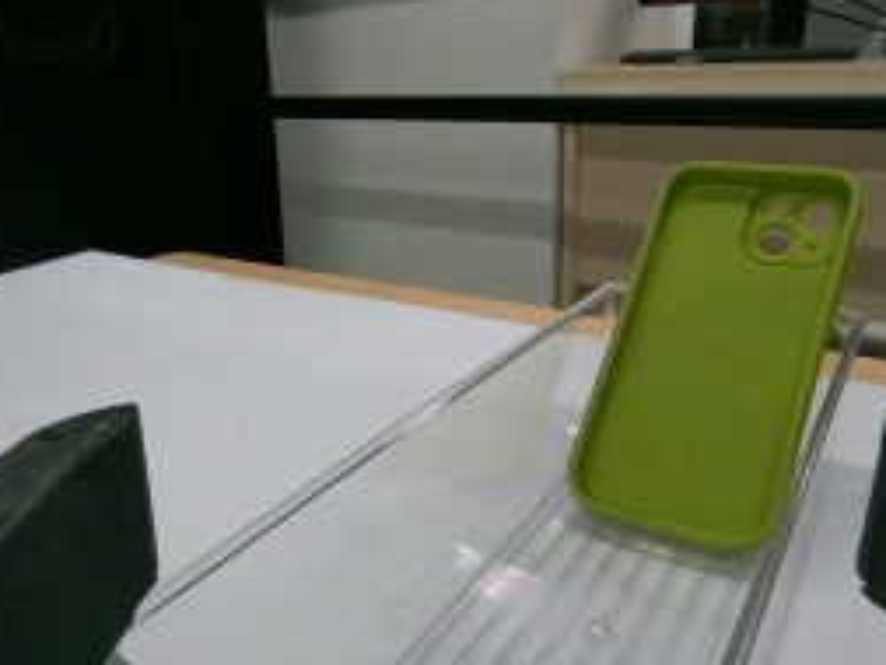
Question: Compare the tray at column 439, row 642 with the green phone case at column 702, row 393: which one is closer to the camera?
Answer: I'd say the tray.

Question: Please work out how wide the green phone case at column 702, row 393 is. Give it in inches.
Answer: I'd put it at 3.0 in.

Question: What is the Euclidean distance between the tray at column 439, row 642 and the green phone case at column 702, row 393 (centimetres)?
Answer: About 13.3 cm apart.

